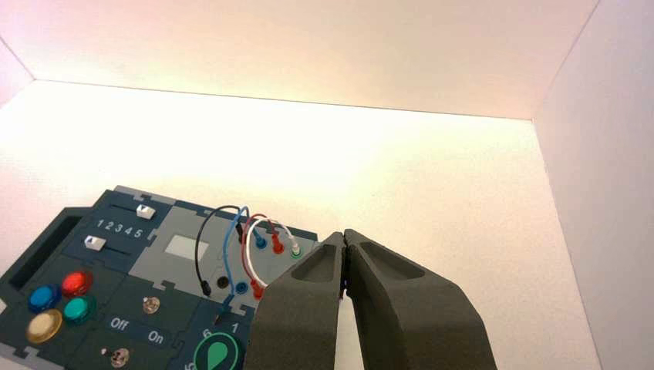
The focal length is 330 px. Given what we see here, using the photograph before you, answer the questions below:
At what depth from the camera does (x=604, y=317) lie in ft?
1.279

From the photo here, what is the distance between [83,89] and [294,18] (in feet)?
1.817

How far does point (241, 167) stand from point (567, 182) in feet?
1.721

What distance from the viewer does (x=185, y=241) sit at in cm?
40.2

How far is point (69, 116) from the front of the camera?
70.1cm

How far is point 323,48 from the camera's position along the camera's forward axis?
0.587m

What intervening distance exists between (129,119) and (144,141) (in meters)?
0.085

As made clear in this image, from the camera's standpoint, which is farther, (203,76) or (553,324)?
(203,76)

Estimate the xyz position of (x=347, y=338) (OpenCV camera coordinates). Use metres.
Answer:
(0.031, 0.187, 0.404)

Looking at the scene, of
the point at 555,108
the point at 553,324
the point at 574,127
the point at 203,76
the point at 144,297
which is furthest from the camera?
the point at 203,76

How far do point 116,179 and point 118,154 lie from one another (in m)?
0.067

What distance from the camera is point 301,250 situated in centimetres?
39.1

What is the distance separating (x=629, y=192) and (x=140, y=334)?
0.565 m

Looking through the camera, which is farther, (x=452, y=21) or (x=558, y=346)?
(x=452, y=21)

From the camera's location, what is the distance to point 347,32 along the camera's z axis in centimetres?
55.6

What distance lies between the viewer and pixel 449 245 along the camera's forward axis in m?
0.476

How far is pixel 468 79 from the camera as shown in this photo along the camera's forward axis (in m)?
0.581

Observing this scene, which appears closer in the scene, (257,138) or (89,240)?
(89,240)

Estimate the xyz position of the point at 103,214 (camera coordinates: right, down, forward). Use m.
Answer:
(-0.288, 0.037, 0.430)

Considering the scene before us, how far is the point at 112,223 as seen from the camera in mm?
421

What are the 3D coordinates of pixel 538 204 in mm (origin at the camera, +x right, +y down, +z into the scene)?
(339, 28, 510)

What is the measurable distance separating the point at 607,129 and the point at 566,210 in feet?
0.406

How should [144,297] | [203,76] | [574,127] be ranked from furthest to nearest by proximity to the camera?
[203,76], [574,127], [144,297]
